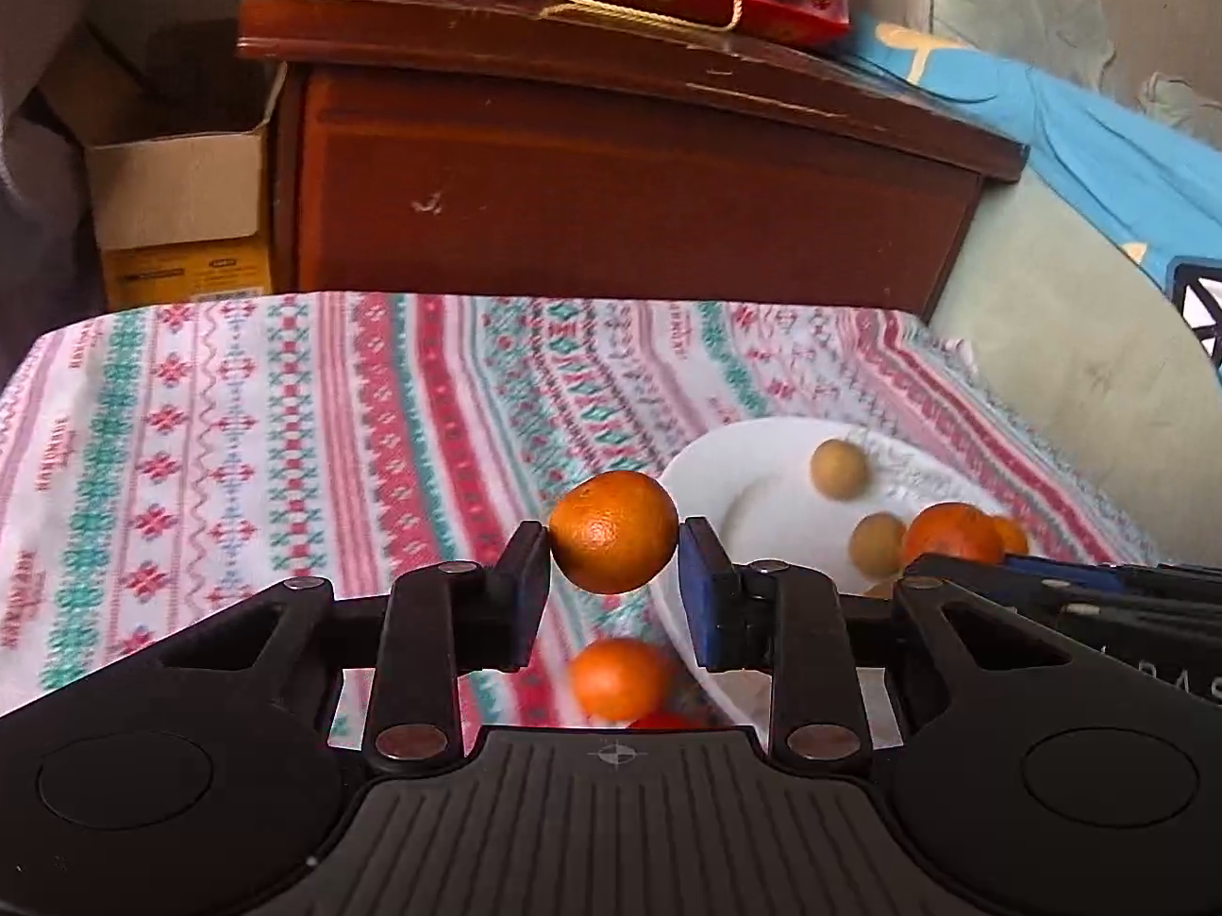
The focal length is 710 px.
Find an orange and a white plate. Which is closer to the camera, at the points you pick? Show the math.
Orange: pixel (615, 526), depth ~ 15.1 cm
White plate: pixel (741, 475), depth ~ 30.2 cm
Compare the depths: 15.1 < 30.2
Closer to the camera: orange
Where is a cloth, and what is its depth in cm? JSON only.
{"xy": [175, 458], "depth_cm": 23.9}
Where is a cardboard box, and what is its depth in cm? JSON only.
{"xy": [175, 186], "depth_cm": 37.1}
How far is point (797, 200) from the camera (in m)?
0.398
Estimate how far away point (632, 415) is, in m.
0.329
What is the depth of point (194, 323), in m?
0.283
